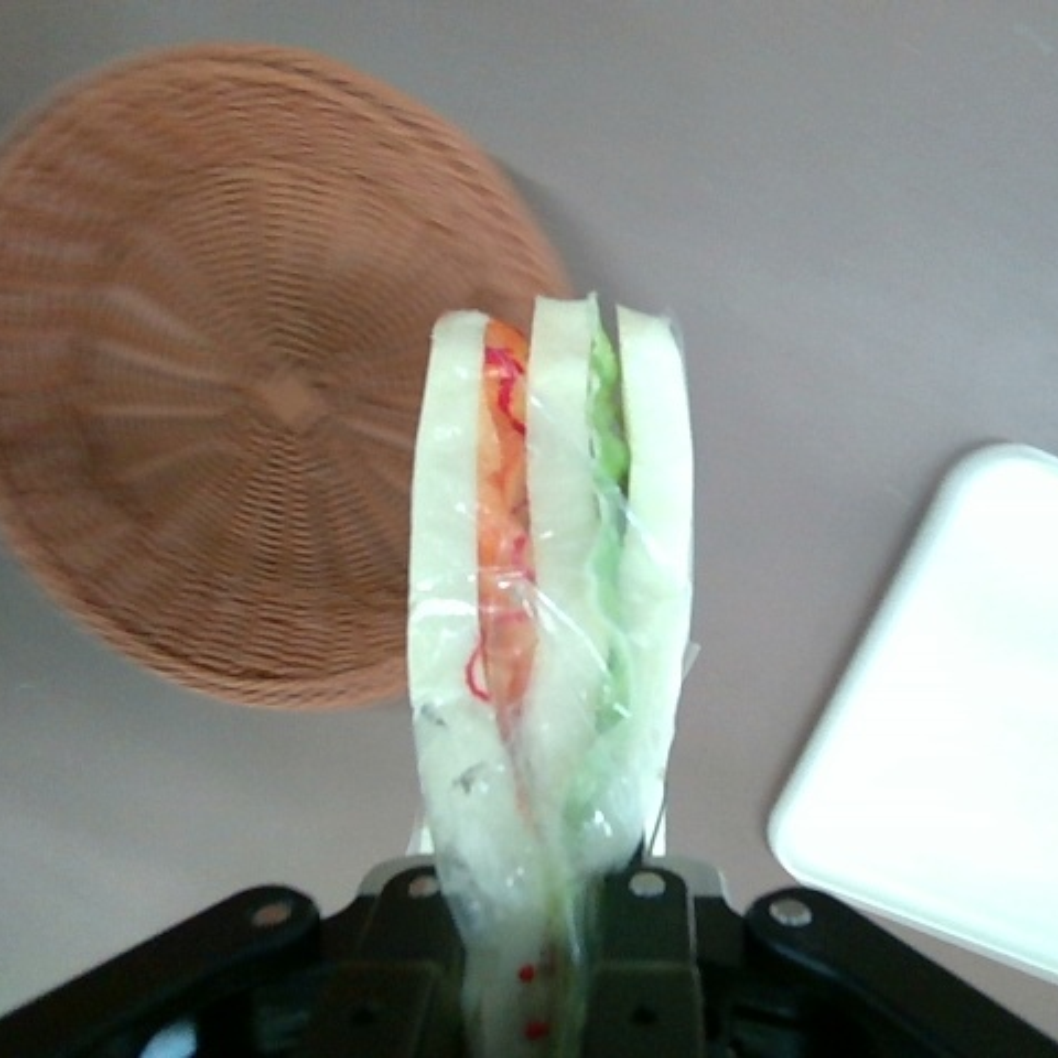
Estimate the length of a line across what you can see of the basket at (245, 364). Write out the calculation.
Physical size: about 28.6 cm
Edges: (104, 637), (346, 69)
Size in pixels = sqrt((346 - 104)^2 + (637 - 69)^2) = 617 px
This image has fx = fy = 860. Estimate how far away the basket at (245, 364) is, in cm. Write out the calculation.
Distance = focal length * physical size / size in pixels = 860 * 28.6 / 617 = 39.9 cm
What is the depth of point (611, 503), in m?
0.133
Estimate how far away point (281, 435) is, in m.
0.424
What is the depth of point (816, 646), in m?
0.455
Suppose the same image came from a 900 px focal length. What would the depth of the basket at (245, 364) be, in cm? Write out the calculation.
Distance = focal length * physical size / size in pixels = 900 * 28.6 / 617 = 41.7 cm
